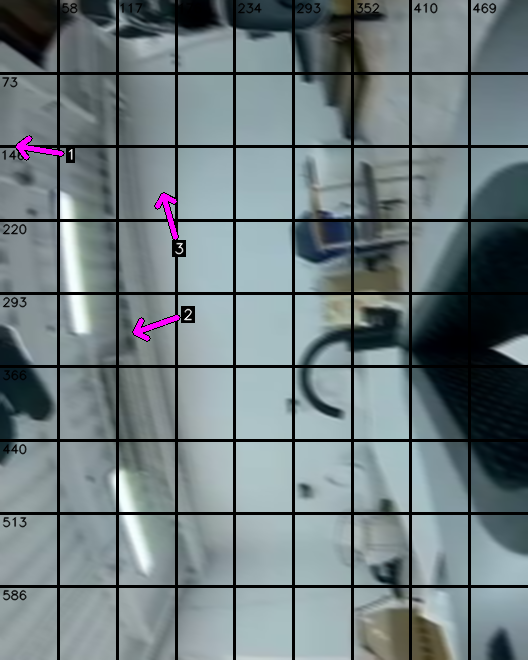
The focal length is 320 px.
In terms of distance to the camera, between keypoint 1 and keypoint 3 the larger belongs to keypoint 3.
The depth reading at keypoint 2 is 3.24 meters.
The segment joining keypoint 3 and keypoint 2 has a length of 1.59 meters.
